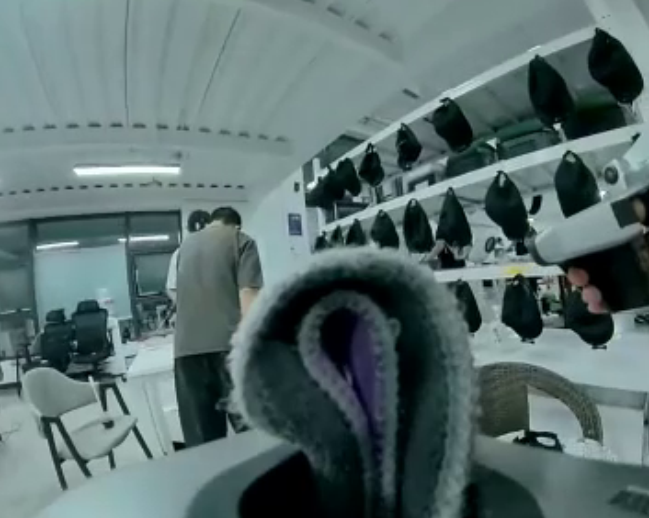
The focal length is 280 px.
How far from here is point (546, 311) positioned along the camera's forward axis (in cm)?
281.0

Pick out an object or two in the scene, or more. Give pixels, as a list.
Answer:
- folded grey-and-purple cloth (364, 401)

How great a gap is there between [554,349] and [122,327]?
5.302 m

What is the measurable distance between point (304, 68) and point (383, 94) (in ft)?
2.484

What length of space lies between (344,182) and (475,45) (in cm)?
147.2

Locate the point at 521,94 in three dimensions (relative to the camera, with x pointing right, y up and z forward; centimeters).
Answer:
(93.6, 83.2, 106.2)

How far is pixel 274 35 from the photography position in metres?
1.828

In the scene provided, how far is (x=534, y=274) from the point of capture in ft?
2.918

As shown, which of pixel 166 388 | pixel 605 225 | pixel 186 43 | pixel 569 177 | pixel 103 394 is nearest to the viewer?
pixel 605 225

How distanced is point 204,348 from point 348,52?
2.441 m

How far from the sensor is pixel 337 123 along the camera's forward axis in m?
2.948

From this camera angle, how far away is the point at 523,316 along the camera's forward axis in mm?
861

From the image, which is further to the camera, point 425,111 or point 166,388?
point 166,388

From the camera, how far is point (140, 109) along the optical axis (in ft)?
7.764

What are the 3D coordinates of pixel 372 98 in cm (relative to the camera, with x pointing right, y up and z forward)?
(43.7, 157.3, 248.1)

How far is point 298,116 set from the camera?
3.047 m

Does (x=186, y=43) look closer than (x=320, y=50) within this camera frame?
Yes

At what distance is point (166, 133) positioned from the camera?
283.1 centimetres
